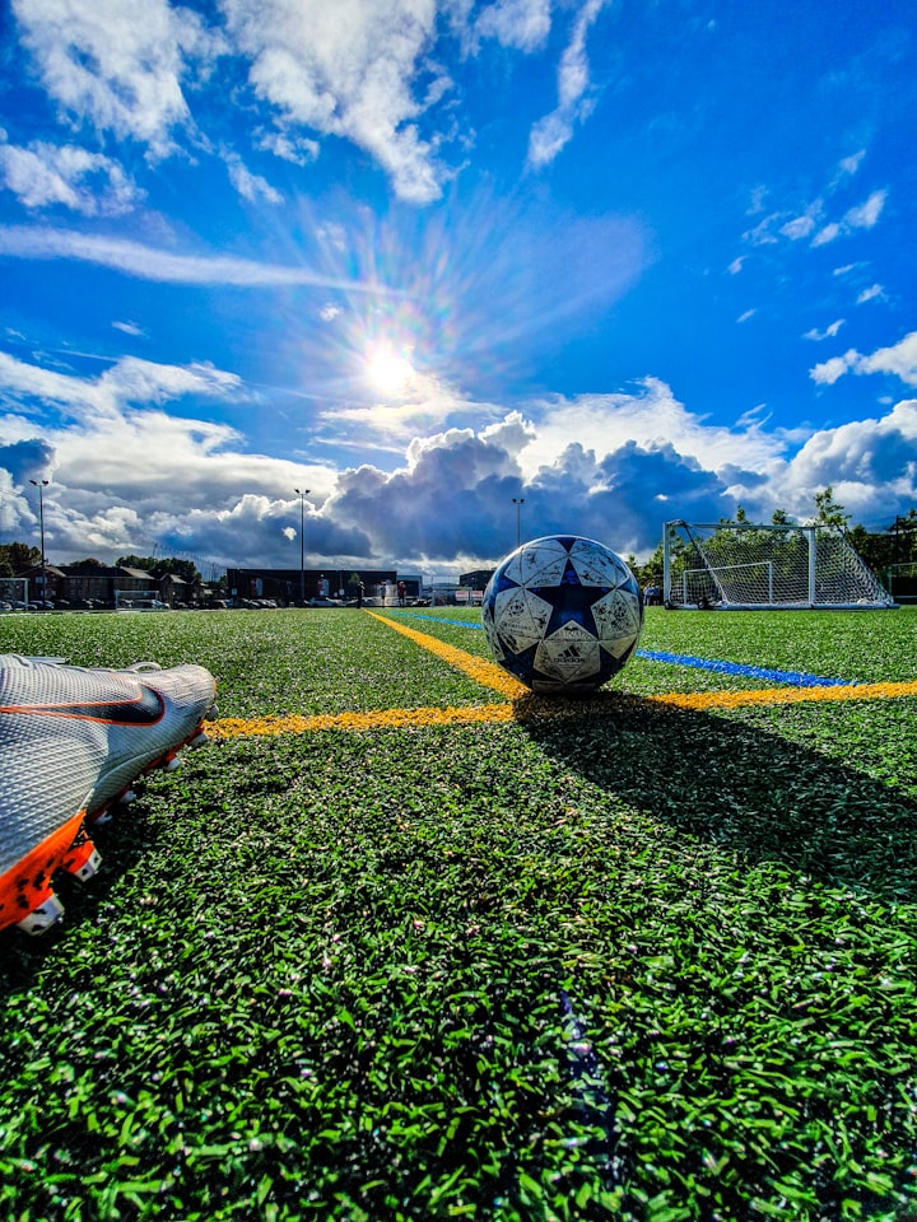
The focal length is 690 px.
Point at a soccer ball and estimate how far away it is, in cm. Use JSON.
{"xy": [562, 614], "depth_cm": 93.5}
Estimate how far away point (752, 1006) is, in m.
0.43
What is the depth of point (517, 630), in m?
0.96
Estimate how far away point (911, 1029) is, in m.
0.42
